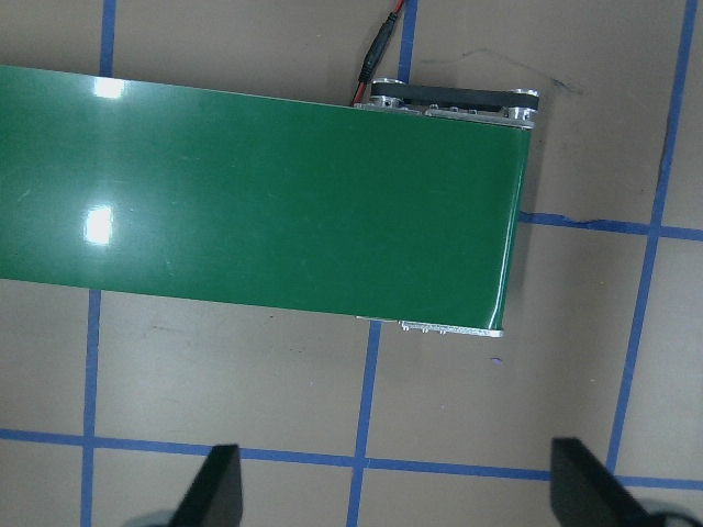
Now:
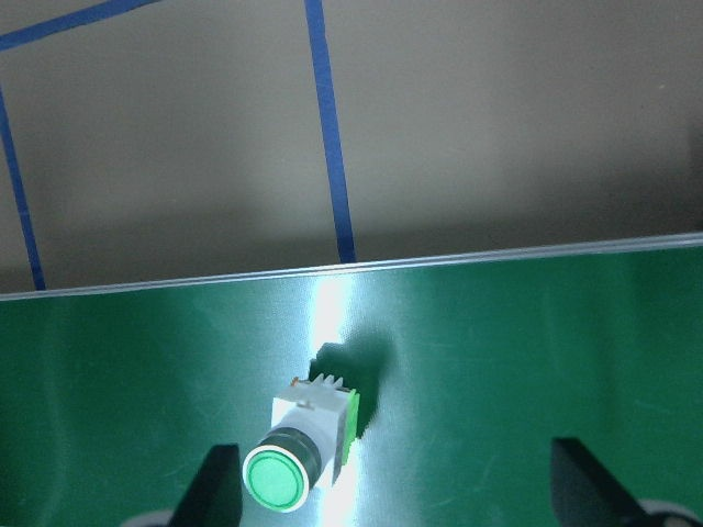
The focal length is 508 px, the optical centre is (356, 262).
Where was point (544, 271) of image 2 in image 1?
[216, 105]
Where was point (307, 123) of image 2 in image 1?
out of view
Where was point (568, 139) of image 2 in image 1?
[263, 52]
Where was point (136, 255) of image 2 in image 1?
out of view
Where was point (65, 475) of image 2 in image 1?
out of view
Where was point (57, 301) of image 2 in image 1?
out of view
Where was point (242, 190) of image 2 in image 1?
[28, 25]
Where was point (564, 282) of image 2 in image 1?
[226, 114]
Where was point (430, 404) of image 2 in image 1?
[133, 180]
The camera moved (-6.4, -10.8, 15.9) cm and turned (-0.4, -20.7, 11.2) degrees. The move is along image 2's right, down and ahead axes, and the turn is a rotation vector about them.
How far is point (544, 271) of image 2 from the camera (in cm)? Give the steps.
Same point in image 1: (216, 105)
Lens distortion: small
Corrected for the turn = (216, 105) rotated by (0.4, 20.7, -11.2) degrees = (375, 119)
Shift in x = 375 - 544 = -169 px
Pixels from centre = 375 - 356 = 19 px
Depth = (focal length * move right - pixels from centre * move ahead) / shift = (508 * (-6.4) - 19 * 15.9) / (-169) = (-3251.2 - 302.1) / (-169) = -3553.3 / (-169) = 21.0 cm
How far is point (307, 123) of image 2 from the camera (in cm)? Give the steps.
Same point in image 1: out of view, so can't triangulate
Depth ~ 29.1 cm
